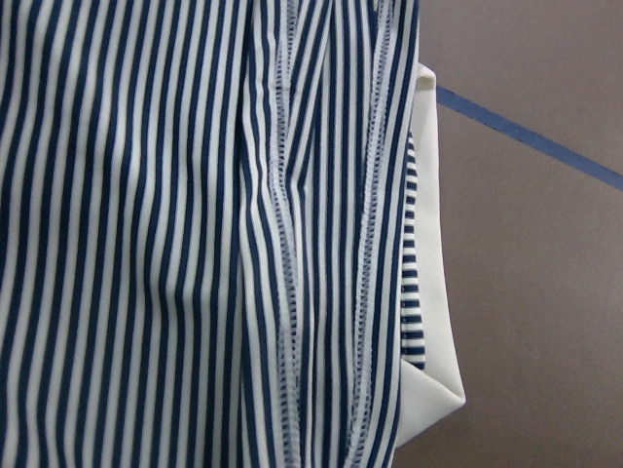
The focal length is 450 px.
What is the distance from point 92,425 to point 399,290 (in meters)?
0.124

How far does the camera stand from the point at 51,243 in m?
0.155

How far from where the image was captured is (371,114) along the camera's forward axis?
0.653ft

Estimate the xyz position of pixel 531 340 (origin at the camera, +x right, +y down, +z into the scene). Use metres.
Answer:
(0.113, 0.056, 0.232)

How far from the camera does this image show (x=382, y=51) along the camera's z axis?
0.672ft

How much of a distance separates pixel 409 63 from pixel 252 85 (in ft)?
0.236

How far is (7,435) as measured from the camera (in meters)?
0.142

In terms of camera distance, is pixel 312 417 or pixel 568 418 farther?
pixel 568 418

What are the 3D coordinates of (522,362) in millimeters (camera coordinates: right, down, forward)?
(106, 66, 228)

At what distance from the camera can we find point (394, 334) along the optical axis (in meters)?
0.185

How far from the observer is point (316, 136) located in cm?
19.3

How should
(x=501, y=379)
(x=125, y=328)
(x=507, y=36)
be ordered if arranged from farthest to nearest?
(x=507, y=36) → (x=501, y=379) → (x=125, y=328)

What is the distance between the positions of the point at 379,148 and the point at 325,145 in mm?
24

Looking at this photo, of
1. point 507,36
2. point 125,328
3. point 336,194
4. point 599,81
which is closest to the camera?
point 125,328

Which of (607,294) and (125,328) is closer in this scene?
(125,328)

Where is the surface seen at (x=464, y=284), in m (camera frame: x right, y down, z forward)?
(0.075, 0.026, 0.223)

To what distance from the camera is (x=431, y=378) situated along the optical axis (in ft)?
0.612

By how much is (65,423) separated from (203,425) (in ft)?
0.146

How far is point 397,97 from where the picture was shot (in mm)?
200

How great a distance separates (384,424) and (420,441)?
0.114 ft

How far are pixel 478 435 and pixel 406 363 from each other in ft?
0.203

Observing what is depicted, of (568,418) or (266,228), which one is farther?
(568,418)

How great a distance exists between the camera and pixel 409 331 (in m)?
0.191
